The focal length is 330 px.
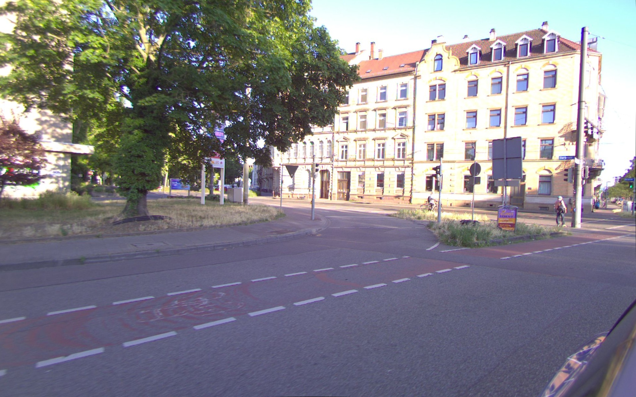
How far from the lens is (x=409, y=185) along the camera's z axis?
40.1 metres

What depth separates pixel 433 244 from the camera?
10277 millimetres

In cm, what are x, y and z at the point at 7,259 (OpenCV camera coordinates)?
(-607, 124, 652)

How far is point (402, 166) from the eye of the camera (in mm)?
40483

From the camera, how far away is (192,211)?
51.6 feet

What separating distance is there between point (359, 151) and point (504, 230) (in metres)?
32.4

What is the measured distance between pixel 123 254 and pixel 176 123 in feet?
29.2

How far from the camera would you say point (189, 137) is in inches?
666

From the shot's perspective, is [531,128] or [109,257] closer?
[109,257]

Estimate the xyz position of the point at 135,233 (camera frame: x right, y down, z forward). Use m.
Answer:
(-5.32, 1.12, 9.81)

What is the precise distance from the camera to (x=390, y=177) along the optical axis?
41.3 m

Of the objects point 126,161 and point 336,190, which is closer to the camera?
point 126,161

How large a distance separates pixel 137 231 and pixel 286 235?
15.3ft

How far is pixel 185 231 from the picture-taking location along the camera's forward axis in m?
10.7

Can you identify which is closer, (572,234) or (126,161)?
(126,161)

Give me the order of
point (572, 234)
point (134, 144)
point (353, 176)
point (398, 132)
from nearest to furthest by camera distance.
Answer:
1. point (134, 144)
2. point (572, 234)
3. point (398, 132)
4. point (353, 176)

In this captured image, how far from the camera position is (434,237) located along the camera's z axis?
39.2 ft

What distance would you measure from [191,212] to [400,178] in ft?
110

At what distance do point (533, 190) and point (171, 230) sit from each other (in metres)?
35.5

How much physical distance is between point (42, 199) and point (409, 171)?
34.9 m

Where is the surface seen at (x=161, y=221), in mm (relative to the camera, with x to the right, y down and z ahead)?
(-5298, 880, 11428)

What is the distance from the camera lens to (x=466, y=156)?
121 feet

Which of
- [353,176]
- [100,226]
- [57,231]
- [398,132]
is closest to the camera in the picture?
[57,231]
